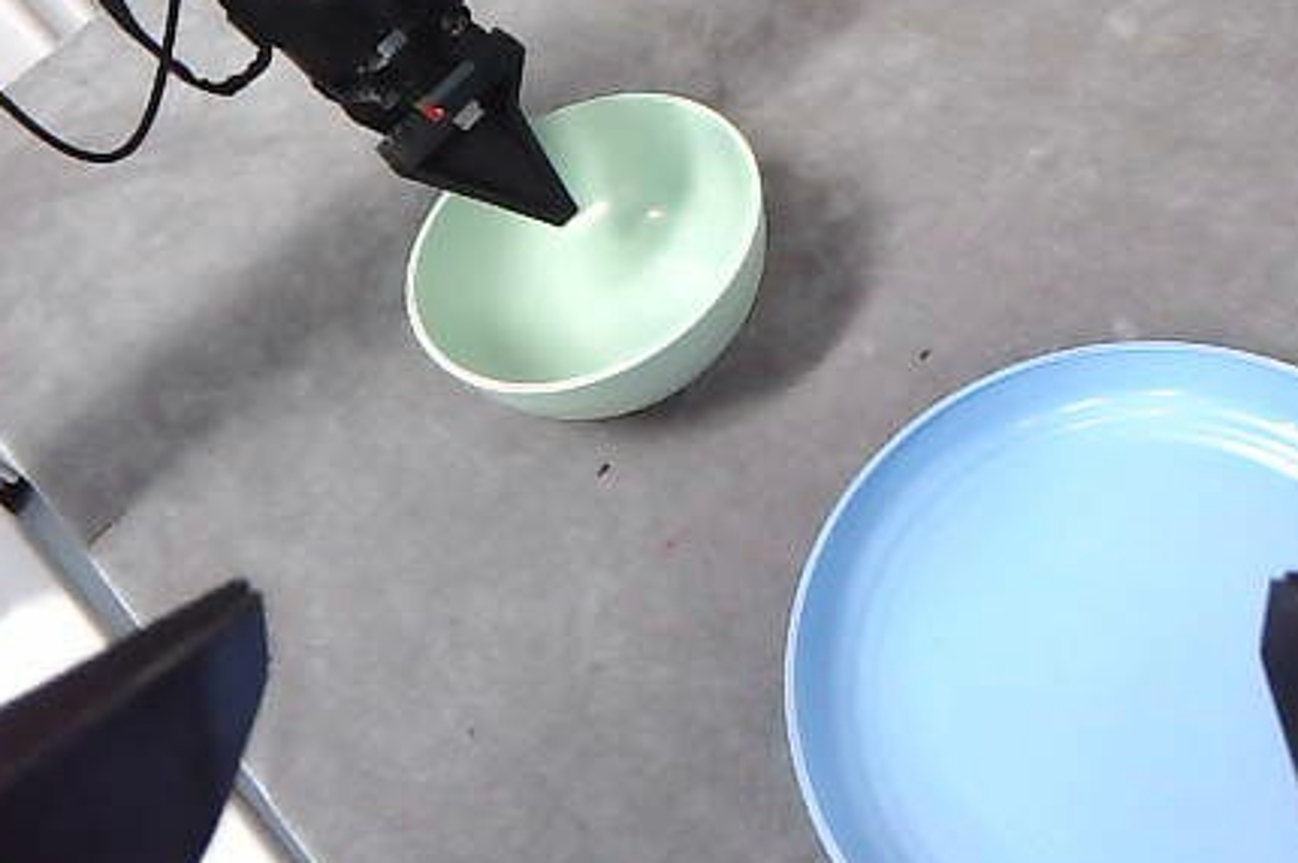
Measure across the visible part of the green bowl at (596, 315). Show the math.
Physical span ≈ 13.5 cm
Opposite edges: (461, 378), (743, 142)
Span in the image = √((743 − 461)² + (378 − 142)²) = 368 px
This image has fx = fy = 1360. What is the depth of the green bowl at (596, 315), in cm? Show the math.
Depth = focal length × physical span ÷ span in the image = 1360 × 13.5 ÷ 368 = 49.9 cm
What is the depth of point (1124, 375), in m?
0.426
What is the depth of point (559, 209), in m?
0.509
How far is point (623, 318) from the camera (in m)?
0.525
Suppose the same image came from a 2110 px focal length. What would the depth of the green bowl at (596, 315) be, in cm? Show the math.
Depth = focal length × physical span ÷ span in the image = 2110 × 13.5 ÷ 368 = 77.4 cm
